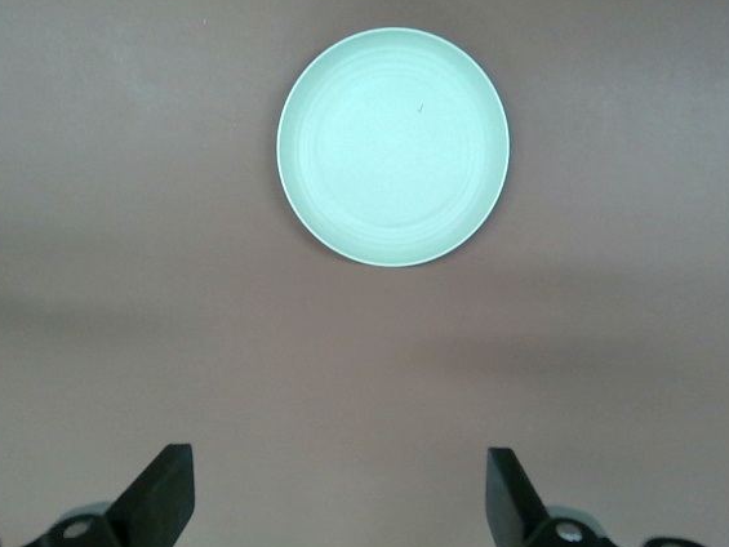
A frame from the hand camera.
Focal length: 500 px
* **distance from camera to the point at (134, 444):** 588 mm
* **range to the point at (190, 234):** 530 mm
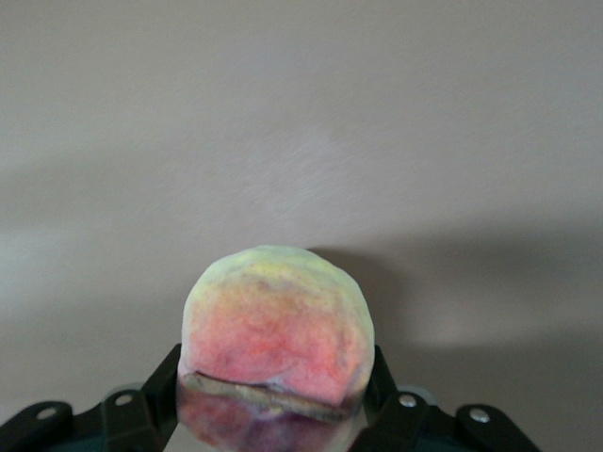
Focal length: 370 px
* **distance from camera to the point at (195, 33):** 188 mm
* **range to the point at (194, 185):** 191 mm
